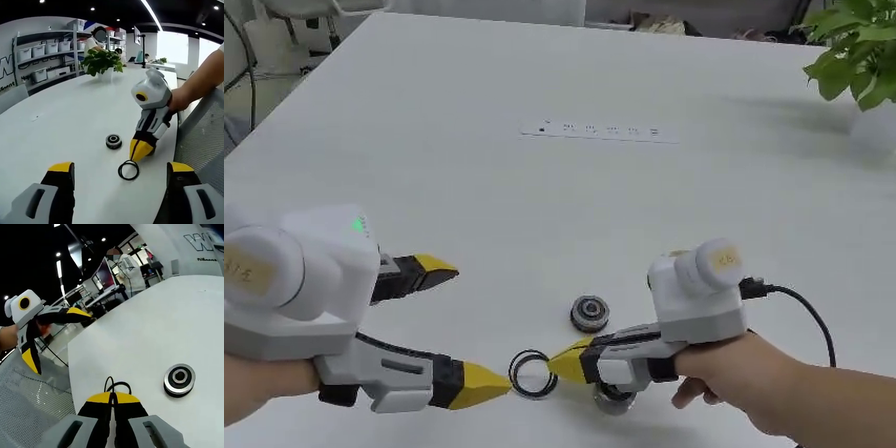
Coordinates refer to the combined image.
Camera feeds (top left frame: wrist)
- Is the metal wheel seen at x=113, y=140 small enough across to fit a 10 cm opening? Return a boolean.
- True
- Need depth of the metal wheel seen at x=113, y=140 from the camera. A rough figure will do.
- Approximately 0.27 m.
